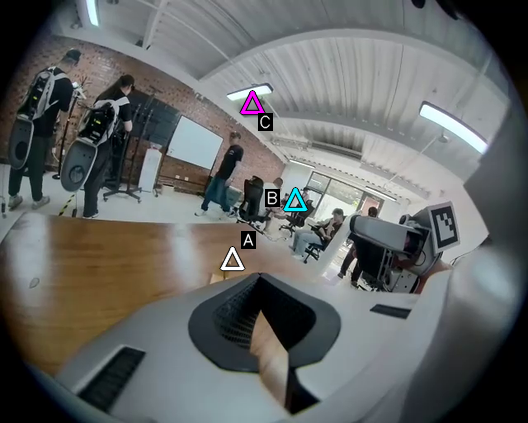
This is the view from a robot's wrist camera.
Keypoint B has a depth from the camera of 5.0 m.
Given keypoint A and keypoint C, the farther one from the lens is keypoint C.
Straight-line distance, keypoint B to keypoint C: 3.7 m.
